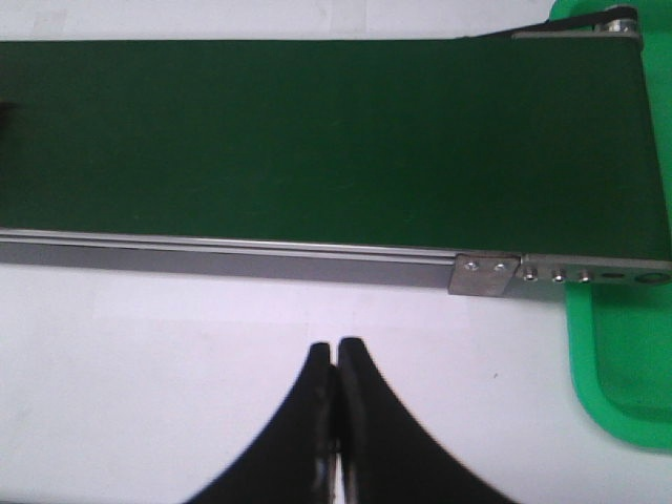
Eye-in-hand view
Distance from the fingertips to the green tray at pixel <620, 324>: 11 inches.
